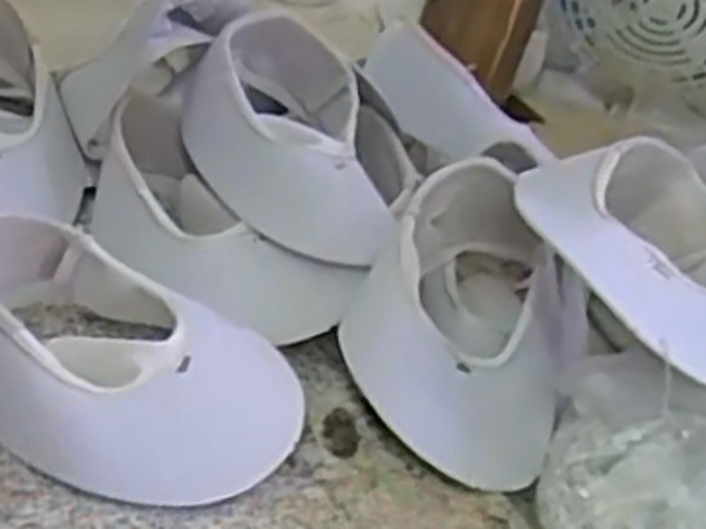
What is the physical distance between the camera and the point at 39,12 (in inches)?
31.82

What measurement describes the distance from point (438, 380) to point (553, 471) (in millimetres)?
61

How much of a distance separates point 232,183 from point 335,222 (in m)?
0.058

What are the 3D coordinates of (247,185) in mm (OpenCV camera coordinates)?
(-53, -40, 550)

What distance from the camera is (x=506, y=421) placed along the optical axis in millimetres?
532

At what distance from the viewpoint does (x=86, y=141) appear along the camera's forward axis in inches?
23.19

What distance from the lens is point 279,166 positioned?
21.59 inches

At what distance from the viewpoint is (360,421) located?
50.8 cm

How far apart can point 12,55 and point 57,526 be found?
0.930ft

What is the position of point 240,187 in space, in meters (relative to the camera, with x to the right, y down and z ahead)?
(-0.057, -0.039, 0.551)

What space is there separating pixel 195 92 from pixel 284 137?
0.056 m

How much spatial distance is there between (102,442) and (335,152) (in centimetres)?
20.1

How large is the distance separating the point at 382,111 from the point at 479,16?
0.166 meters

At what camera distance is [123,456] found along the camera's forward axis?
1.414 ft

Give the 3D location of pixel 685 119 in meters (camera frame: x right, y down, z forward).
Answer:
(0.253, -0.114, 0.894)

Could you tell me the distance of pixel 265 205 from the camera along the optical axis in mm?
542

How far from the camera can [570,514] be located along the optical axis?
467 mm

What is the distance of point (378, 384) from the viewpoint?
1.719ft
